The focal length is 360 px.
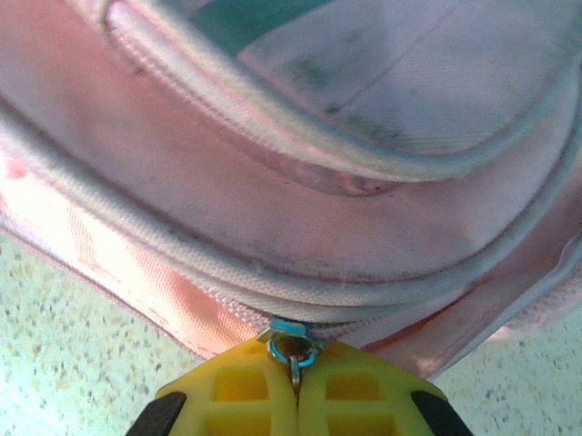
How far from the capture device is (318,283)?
70 millimetres

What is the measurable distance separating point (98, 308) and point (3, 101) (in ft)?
0.458

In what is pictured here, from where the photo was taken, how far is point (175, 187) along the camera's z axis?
0.069m

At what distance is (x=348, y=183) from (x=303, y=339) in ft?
0.116

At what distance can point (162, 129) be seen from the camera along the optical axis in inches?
2.78

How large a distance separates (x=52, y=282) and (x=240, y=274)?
0.505 ft

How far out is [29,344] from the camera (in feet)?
0.552

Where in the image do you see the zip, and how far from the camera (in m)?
(241,309), 0.074 m

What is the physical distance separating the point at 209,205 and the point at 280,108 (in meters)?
0.023

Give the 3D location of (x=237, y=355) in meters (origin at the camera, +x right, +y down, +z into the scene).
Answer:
(-0.012, 0.029, 0.077)

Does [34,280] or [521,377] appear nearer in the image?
[34,280]

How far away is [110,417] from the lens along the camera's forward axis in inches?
6.62

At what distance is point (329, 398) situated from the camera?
0.227 ft

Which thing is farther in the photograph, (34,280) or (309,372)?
(34,280)

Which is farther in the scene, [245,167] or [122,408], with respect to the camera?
[122,408]

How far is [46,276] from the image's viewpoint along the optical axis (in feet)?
0.574

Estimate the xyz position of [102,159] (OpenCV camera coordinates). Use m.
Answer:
(-0.036, -0.012, 0.066)

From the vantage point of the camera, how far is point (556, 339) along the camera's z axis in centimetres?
21.4
